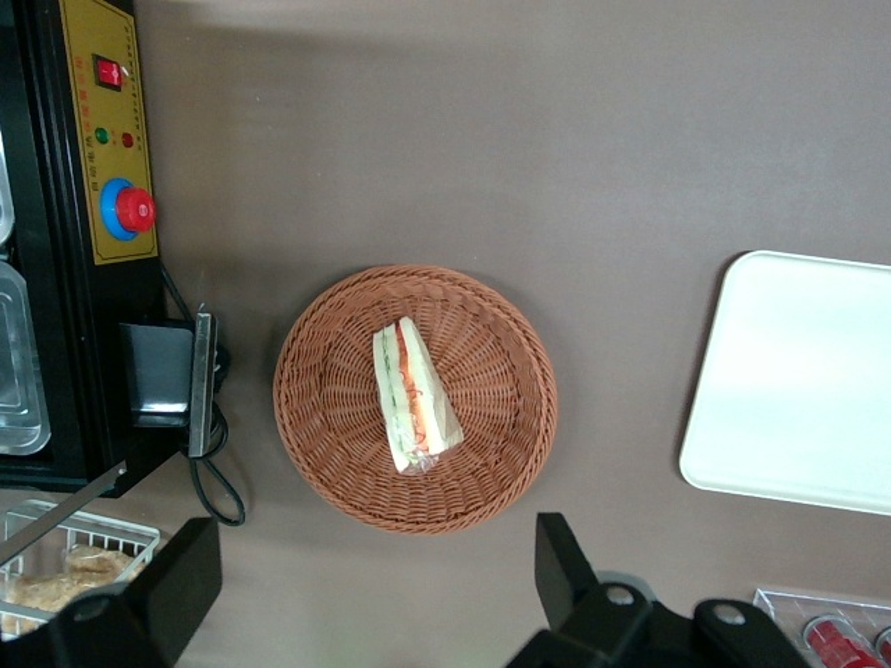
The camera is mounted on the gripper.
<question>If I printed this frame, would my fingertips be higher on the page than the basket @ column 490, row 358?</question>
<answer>No.</answer>
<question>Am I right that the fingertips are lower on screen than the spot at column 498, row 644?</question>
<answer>No.</answer>
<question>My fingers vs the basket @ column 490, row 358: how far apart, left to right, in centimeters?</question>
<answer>Right 5.8 cm.</answer>
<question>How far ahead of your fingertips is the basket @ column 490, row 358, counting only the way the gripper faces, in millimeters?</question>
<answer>409 mm.</answer>
